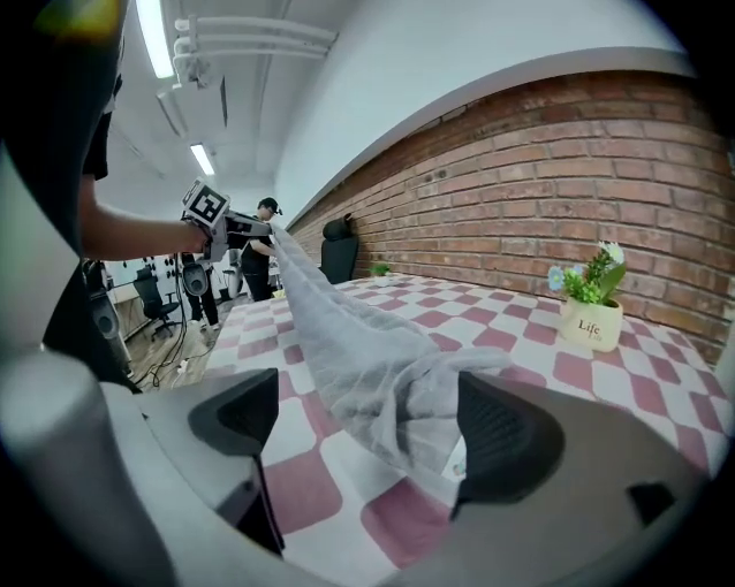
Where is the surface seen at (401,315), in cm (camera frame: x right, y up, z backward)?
(8.2, -5.4, -41.1)

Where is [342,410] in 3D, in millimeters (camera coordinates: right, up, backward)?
(-27, -128, -169)

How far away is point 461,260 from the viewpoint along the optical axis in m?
0.629

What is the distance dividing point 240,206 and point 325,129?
3674 millimetres

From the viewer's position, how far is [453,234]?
0.630 meters

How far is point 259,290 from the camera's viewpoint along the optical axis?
5.830ft

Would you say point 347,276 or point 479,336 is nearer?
point 479,336

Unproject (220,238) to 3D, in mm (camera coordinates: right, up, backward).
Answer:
(-292, 106, -275)

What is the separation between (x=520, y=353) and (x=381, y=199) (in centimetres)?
97.4

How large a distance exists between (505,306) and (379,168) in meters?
0.949

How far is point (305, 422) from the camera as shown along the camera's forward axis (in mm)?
160

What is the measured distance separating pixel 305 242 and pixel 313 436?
8.693 ft

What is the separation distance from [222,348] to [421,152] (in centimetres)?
99.2

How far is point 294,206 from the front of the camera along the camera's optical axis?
7.028 feet

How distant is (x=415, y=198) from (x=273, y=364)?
83.1 cm

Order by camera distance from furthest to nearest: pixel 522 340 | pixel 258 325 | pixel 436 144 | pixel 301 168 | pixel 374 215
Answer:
pixel 301 168
pixel 374 215
pixel 436 144
pixel 258 325
pixel 522 340

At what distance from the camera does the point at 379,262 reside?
108.1 centimetres

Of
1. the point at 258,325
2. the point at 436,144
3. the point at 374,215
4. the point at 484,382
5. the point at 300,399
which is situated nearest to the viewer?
the point at 484,382

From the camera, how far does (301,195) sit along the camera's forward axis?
1771 mm

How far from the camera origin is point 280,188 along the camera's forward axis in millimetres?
2816

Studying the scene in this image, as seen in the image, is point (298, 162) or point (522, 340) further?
point (298, 162)

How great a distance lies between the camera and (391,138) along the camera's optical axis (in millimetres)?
638

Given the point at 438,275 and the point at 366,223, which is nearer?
the point at 438,275
